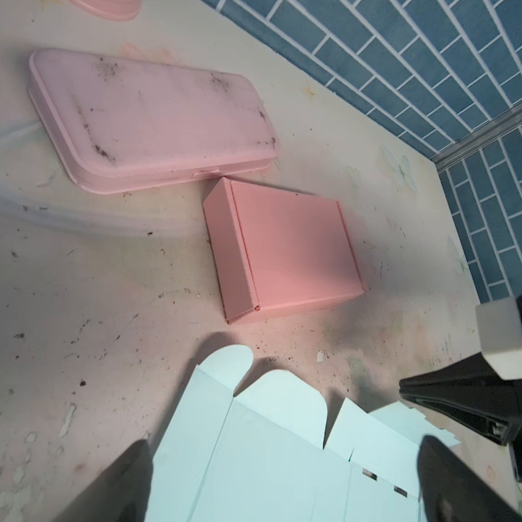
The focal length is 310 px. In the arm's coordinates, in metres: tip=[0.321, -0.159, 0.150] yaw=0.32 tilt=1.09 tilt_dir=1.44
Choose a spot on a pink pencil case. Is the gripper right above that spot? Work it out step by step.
Pink pencil case: at (150, 118)
Spot straight below the gripper: (135, 446)
Offset right in the picture: about -0.041 m, after correcting for the viewing angle (in raw pixels, the point is right of the landing spot)
Offset up in the picture: about 0.207 m
Picture right, in the arm's axes = (cos(yaw), sin(yaw)) = (cos(0.32), sin(0.32)) = (0.949, 0.315)
Picture up, in the arm's axes = (-sin(yaw), cos(yaw)) = (-0.315, 0.949)
Move = offset right * picture right + offset up * picture up = -0.041 * (0.949, 0.315) + 0.207 * (-0.315, 0.949) = (-0.104, 0.184) m
New position = tip + move = (0.321, -0.159) + (-0.104, 0.184) = (0.217, 0.025) m
Length of the move = sqrt((-0.104)^2 + 0.184^2) = 0.211 m
Lined up (within 0.02 m)? 0.211 >= 0.02, so no
